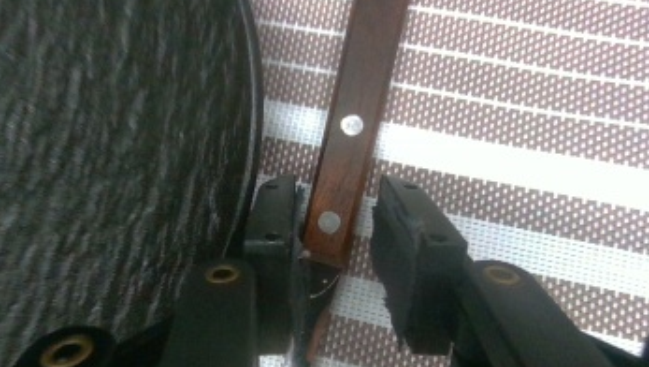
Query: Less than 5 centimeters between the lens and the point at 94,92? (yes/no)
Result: no
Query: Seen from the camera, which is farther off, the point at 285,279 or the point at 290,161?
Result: point at 290,161
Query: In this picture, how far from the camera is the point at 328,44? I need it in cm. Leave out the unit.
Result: 12.5
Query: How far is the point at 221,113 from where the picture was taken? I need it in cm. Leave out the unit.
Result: 10.1
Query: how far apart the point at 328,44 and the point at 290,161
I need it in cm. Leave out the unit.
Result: 3.8
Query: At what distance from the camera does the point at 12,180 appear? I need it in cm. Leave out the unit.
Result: 11.1
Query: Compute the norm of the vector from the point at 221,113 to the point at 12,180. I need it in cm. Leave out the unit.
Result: 6.7
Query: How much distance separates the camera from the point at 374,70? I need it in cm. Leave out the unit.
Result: 11.5
